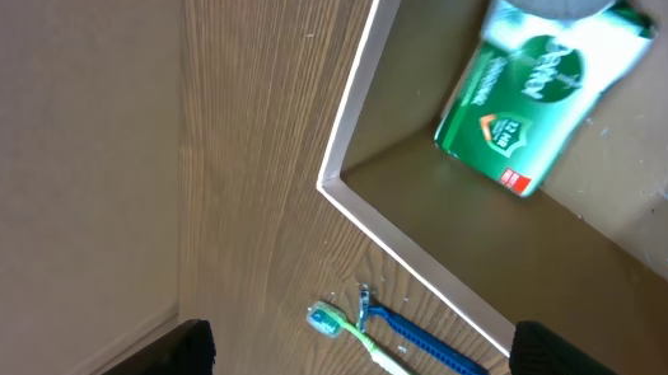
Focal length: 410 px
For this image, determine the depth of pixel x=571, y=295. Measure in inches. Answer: roughly 6.6 in
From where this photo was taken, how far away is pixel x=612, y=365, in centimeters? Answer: roughly 14.7 cm
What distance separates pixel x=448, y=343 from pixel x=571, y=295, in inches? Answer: roughly 6.4 in
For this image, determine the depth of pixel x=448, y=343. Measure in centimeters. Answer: roughly 31.2 cm
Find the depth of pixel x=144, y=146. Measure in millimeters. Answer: roughly 442 mm
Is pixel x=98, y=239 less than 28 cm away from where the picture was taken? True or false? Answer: false
